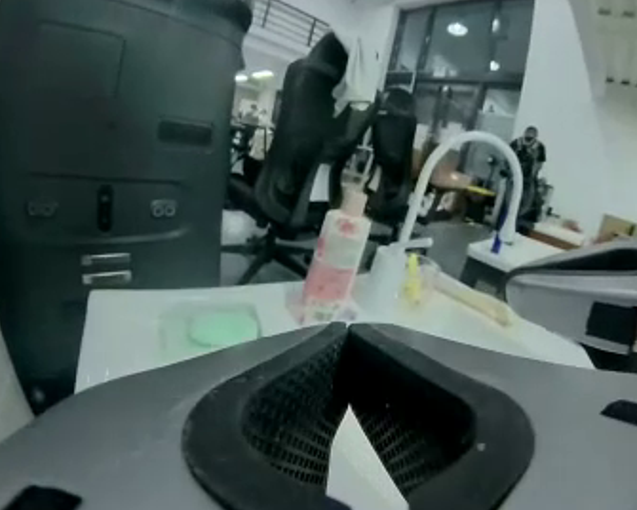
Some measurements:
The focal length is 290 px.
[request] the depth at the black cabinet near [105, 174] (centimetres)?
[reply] 45.3 cm
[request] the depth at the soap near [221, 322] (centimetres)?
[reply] 38.4 cm
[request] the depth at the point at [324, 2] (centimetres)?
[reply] 463.1 cm
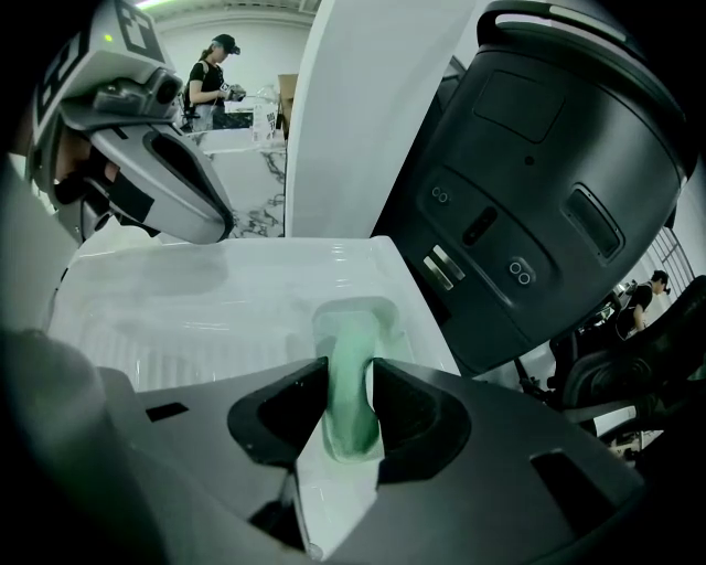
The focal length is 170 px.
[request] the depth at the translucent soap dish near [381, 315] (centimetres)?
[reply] 16.2 cm
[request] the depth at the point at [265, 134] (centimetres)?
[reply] 32.9 cm
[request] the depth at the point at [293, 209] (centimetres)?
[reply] 34.6 cm
